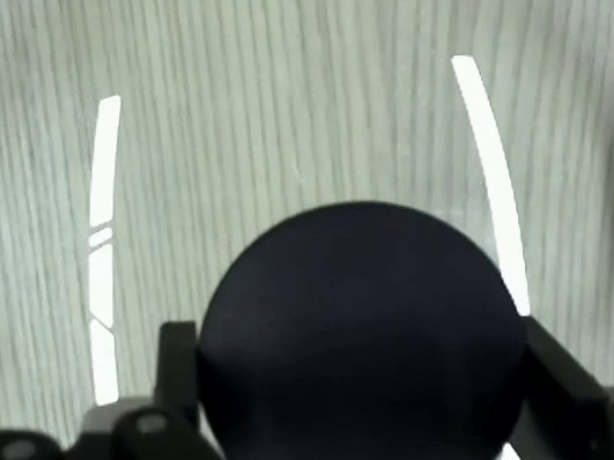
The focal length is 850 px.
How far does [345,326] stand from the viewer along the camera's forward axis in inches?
5.69

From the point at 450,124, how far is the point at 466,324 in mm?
142

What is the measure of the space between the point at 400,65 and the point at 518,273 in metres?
0.077

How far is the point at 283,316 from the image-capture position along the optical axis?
14.4cm

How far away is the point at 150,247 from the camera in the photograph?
0.276 metres

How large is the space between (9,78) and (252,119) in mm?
79

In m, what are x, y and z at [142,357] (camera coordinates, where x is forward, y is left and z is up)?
(0.279, 0.055, -0.043)

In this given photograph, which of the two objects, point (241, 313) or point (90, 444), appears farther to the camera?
point (241, 313)

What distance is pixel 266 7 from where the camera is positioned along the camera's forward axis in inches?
10.68

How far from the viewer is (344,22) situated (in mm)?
274

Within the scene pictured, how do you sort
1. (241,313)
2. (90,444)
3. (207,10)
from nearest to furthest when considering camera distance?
(90,444), (241,313), (207,10)

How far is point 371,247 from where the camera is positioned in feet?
0.483

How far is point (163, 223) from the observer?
0.904 ft

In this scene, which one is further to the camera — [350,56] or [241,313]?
[350,56]

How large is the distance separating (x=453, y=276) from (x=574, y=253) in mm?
152

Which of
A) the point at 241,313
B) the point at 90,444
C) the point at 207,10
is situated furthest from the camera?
the point at 207,10

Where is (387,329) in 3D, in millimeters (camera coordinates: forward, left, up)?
(145, -13, -17)

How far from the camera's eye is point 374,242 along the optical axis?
0.147 meters

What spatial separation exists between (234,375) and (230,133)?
0.468 ft

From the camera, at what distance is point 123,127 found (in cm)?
27.1

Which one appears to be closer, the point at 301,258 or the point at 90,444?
the point at 90,444

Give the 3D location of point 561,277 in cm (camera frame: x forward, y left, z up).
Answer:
(28.8, -8.1, -1.6)

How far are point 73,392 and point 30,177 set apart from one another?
0.243 ft
